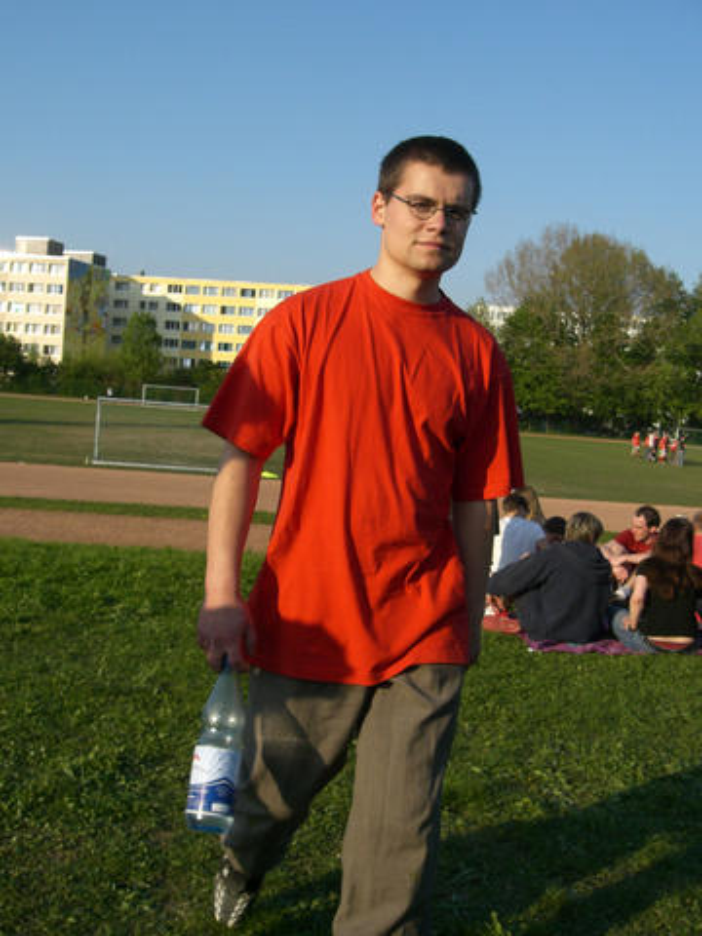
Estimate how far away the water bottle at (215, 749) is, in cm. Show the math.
Endpoints: (231, 668), (205, 832)
Actual size ~ 28.7 cm
Size in the image = sqrt((231 - 205)**2 + (832 - 668)**2) = 166 px
Focal length ~ 1030 px
Depth = focal length * actual size / size in the image = 1030 * 28.7 / 166 = 178.1 cm
